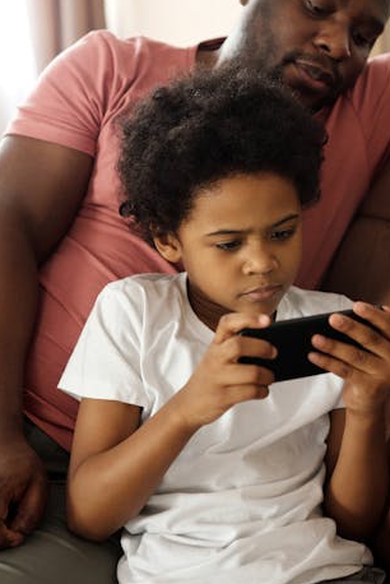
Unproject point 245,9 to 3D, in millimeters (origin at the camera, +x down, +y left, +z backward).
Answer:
(-502, -89, -1576)

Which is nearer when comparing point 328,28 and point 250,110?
point 250,110

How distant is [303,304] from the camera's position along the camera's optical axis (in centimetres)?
125

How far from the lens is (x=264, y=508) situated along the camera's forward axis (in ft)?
3.68

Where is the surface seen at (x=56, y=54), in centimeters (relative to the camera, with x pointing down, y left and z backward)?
(-87, 50, -327)

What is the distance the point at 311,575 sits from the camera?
3.57 ft

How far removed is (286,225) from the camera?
1.11m

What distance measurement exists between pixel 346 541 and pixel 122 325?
0.40m

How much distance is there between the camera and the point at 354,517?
1.18 m

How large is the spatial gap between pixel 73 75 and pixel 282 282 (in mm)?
672

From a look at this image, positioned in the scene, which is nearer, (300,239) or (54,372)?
(300,239)

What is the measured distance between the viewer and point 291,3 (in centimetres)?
147

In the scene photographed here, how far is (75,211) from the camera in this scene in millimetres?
1567

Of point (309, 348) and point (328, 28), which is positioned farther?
point (328, 28)

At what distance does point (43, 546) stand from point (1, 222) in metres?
0.53

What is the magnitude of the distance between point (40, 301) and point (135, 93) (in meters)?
0.39

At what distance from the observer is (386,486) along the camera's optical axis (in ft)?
3.86

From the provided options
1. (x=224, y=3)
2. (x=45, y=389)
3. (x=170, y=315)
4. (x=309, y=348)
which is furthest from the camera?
(x=224, y=3)

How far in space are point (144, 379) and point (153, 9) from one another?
2304mm

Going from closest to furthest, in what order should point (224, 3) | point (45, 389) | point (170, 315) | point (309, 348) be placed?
point (309, 348) → point (170, 315) → point (45, 389) → point (224, 3)

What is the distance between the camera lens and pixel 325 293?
1.27 m

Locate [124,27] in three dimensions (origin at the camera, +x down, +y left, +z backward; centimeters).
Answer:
(-98, 26, -331)

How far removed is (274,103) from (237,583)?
612 mm
